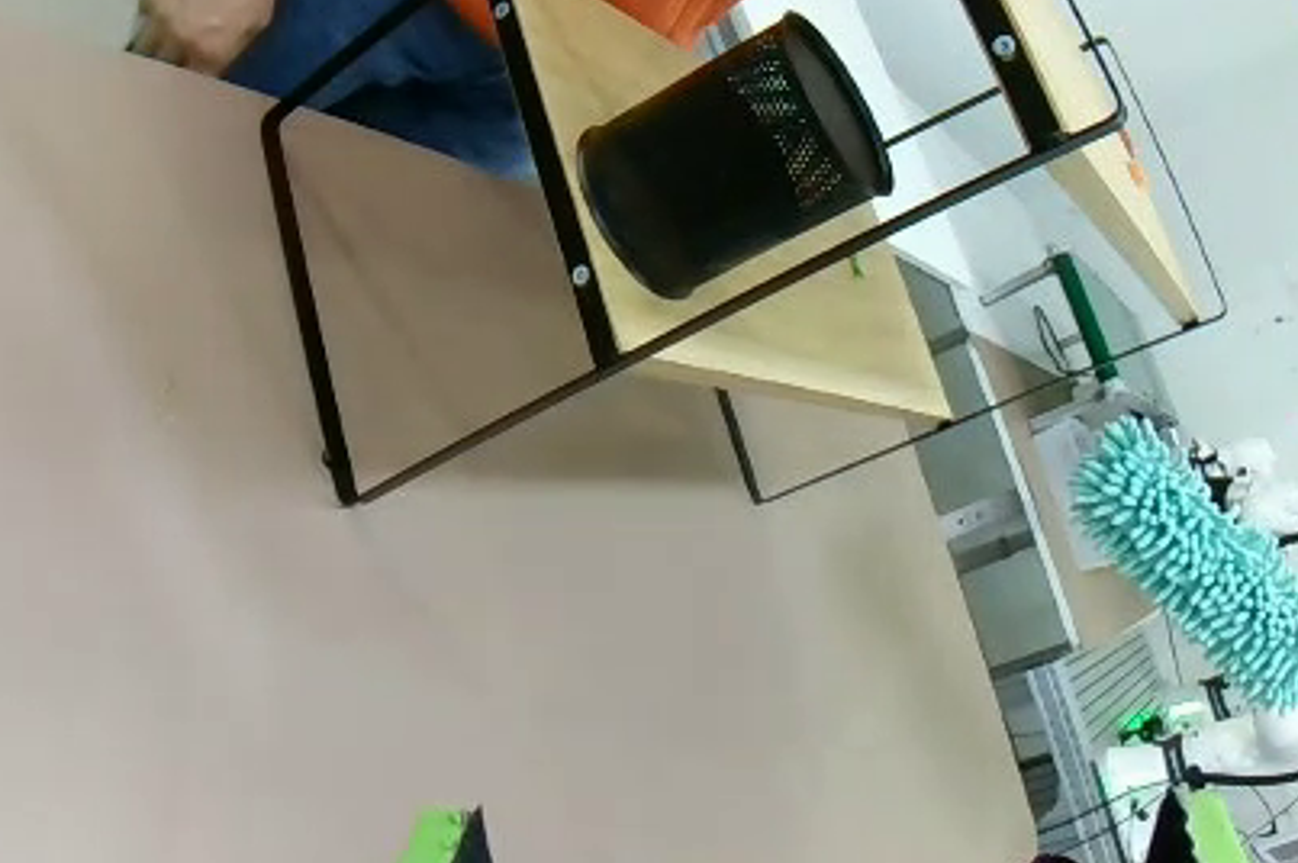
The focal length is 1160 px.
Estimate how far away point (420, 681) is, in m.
0.553
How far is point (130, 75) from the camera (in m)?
0.515
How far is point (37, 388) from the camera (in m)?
0.414
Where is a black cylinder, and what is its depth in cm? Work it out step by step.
Pixel: (755, 149)
Edge pixels: (601, 225), (859, 92)
Apparent size = √((859 - 601)² + (225 - 92)²) = 290 px
True size ≈ 10.8 cm
Depth = focal length × true size / apparent size = 1160 × 10.8 / 290 = 43.2 cm
